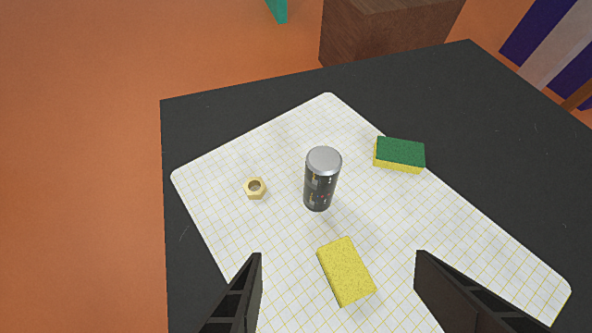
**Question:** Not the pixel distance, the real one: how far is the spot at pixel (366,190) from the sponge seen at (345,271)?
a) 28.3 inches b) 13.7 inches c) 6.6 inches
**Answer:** c

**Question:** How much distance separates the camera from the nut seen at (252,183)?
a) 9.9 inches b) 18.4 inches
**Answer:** b

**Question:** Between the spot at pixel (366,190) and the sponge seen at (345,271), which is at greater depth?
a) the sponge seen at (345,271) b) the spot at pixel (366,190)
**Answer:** b

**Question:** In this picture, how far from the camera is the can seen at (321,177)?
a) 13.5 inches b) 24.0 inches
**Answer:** a

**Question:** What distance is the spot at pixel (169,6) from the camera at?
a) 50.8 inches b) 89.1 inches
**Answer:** b

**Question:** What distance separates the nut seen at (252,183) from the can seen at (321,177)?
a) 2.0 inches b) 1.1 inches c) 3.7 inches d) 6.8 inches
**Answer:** d

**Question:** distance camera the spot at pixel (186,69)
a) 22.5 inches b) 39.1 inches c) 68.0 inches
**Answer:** c

